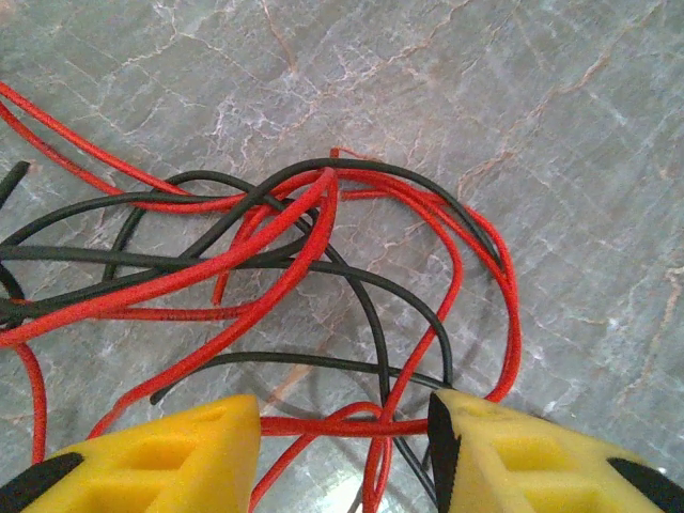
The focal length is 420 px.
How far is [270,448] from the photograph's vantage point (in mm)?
151

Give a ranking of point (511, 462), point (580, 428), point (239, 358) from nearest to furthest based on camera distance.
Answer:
point (511, 462)
point (239, 358)
point (580, 428)

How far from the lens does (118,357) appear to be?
14.5cm

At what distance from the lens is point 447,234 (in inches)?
6.31

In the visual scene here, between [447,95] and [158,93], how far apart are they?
0.108 m

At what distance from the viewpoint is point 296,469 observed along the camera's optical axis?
152 mm

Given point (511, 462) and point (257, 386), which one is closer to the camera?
point (511, 462)

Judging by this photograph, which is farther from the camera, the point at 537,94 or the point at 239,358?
the point at 537,94

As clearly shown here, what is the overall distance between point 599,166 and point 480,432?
14.8 centimetres

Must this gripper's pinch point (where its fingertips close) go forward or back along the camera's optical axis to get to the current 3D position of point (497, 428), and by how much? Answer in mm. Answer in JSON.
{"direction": "back", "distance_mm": 21}

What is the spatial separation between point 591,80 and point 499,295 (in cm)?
9.8

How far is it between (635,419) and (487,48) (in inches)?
6.38

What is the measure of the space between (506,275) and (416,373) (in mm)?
51

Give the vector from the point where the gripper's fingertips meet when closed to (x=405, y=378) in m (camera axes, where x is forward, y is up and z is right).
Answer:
(0.049, -0.007, 0.022)

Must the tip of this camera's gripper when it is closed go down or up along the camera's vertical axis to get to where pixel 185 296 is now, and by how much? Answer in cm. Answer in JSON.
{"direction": "up", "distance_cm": 2.1}

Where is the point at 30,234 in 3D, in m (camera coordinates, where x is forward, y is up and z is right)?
(0.140, 0.008, -0.103)

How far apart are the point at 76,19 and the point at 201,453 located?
15.7 centimetres

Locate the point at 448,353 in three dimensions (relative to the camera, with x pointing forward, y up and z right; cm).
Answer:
(14.6, -3.3, 3.9)

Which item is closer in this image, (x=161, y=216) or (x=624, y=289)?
(x=161, y=216)

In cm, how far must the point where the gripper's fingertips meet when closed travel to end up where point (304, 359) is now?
5.8

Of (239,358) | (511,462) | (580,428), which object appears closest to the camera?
(511,462)

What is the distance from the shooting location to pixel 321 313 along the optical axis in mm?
155

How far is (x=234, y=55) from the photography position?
0.154m

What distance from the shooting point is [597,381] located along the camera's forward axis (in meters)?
0.169

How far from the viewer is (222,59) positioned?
0.503ft

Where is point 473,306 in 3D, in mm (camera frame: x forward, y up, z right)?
(163, -19, 53)

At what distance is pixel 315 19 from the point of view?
159mm
